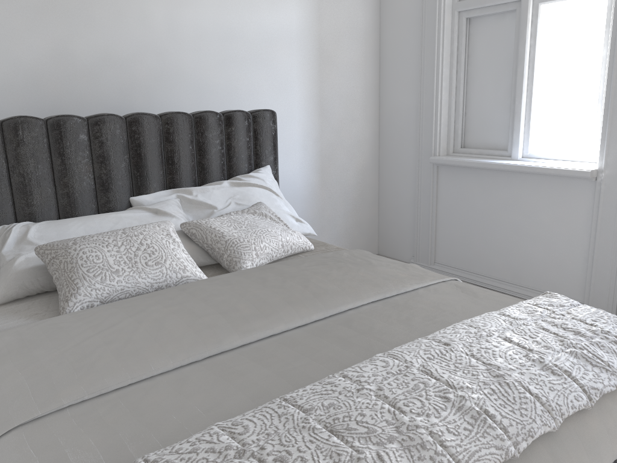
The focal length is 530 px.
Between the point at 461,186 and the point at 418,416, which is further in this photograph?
the point at 461,186

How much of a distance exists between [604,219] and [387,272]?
1561 mm

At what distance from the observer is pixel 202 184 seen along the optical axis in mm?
2732

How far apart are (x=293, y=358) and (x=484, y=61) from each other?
9.10ft

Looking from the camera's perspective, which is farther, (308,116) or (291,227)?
(308,116)

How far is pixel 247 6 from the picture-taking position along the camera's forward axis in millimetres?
3258

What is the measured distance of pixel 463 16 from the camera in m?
3.45

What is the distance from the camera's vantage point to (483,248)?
3.49 m

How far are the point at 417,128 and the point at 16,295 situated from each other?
2.78 meters

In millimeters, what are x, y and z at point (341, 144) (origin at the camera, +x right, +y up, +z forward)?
(243, 620, 3886)

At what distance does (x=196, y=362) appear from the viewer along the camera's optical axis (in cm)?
139

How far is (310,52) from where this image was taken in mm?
3585

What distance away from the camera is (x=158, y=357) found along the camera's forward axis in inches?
52.8

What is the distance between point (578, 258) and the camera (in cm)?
299

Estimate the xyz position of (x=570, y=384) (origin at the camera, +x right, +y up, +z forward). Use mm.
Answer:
(576, -342, 1176)

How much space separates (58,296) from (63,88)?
4.21ft

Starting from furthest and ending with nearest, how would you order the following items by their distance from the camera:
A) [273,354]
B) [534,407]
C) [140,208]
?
[140,208]
[273,354]
[534,407]

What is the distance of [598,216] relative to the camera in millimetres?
2848

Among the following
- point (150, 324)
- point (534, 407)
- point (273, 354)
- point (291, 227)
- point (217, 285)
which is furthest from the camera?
point (291, 227)

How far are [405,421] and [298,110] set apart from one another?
9.41 ft

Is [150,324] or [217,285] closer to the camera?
[150,324]

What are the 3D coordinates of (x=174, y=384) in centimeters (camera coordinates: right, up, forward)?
(-32, -37, 127)

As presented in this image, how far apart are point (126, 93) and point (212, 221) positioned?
1155mm
